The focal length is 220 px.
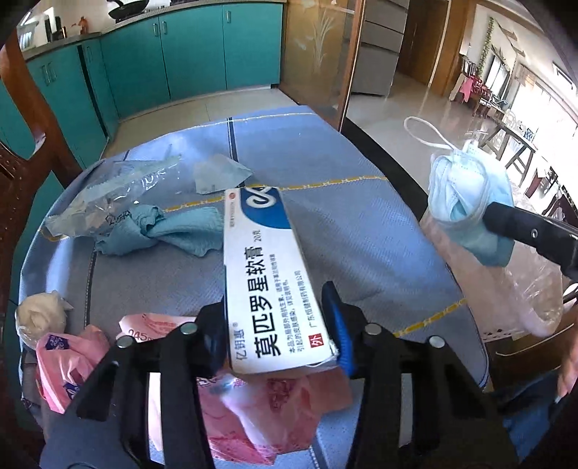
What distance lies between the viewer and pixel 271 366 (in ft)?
0.23

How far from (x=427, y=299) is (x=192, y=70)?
1674 mm

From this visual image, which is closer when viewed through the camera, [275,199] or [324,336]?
[324,336]

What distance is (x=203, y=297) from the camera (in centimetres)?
14.6

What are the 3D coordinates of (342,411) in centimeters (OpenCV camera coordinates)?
(3.9, 11.2, 10.1)

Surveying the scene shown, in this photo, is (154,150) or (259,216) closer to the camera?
(259,216)

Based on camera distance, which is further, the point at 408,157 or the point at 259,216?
the point at 408,157

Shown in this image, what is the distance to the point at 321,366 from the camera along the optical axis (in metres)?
0.07

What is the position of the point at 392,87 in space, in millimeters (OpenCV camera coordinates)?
(1368, -1755, 2015)

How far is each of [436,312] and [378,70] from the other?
2066 mm

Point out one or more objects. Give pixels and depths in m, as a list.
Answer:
- blue cloth [361,224]: 0.183 m

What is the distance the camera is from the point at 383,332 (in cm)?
7.2

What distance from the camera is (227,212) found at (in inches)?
5.46

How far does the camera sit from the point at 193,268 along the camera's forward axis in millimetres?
158

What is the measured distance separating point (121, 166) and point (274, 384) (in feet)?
1.01

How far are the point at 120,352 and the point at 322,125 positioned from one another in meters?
0.32

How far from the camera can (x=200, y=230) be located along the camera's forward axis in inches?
5.94

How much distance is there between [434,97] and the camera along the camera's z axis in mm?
2232
